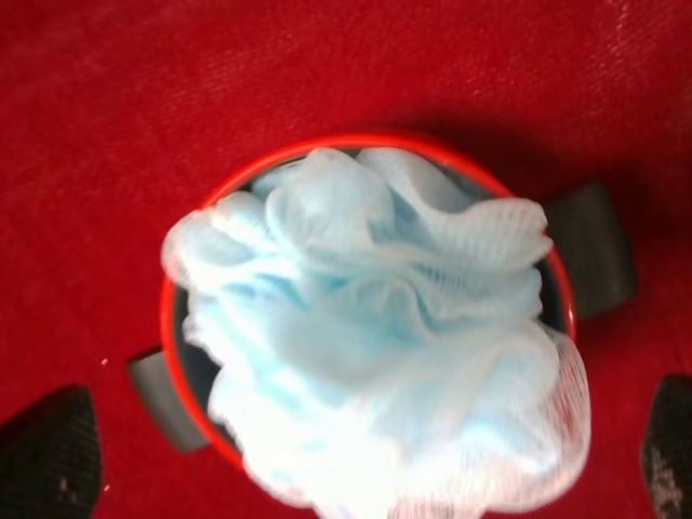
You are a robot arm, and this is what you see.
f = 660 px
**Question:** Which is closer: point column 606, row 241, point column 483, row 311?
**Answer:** point column 483, row 311

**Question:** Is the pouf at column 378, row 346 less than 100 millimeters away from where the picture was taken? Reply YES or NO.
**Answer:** NO.

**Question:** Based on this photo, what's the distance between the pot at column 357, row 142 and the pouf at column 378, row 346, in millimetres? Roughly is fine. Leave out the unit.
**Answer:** 67

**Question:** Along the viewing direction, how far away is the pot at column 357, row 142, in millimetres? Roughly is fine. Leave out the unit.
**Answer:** 209

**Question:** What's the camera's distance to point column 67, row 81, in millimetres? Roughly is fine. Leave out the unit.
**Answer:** 284

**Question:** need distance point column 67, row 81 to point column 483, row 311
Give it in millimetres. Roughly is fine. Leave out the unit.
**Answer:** 206

